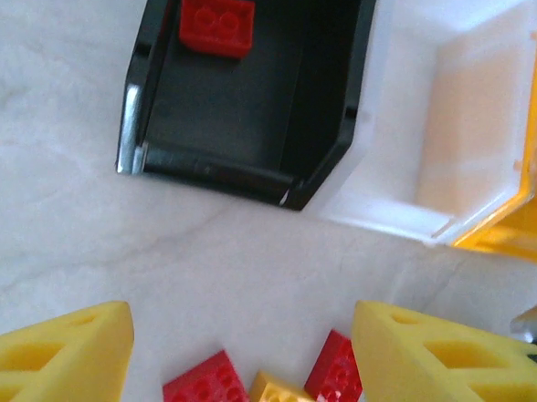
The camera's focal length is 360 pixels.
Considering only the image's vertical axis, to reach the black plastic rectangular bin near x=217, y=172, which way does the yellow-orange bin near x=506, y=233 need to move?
Up
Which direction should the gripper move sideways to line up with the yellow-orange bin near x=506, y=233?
Right
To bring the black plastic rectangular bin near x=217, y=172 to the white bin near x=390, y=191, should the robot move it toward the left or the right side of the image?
Right
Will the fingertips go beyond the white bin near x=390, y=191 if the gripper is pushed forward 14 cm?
No
